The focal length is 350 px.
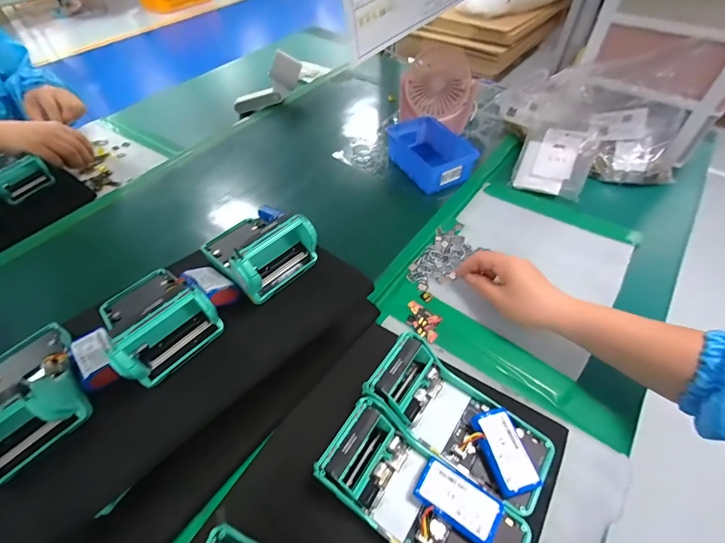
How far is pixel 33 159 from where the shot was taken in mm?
562

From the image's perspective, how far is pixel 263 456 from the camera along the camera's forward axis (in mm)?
341

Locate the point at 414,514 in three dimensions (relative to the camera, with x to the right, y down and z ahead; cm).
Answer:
(4.4, 20.6, 29.9)

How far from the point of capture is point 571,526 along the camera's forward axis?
0.308 metres

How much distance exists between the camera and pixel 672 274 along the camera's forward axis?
513mm

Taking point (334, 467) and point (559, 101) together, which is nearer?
point (334, 467)

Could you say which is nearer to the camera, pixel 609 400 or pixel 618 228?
pixel 609 400

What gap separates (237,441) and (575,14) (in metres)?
0.926

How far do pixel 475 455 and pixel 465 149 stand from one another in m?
0.457

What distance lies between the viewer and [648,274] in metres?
0.520

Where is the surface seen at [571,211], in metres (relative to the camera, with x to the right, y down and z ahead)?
(0.333, -0.096, 0.563)

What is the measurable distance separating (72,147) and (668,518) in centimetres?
99.8

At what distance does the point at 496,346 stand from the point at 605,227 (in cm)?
29.0

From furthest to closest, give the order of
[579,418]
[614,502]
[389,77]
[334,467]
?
[389,77] > [579,418] > [614,502] > [334,467]

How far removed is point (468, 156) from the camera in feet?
1.831

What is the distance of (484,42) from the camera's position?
2.366 metres

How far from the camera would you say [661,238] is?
0.532 m

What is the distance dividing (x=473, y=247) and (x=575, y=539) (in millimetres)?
342

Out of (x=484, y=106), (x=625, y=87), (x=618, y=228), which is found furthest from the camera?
(x=484, y=106)

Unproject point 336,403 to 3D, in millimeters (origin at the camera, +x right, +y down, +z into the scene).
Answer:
(-28, 142, 378)

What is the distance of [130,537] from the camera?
0.993 ft

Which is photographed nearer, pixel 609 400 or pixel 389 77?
pixel 609 400

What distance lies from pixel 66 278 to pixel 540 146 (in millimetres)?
852
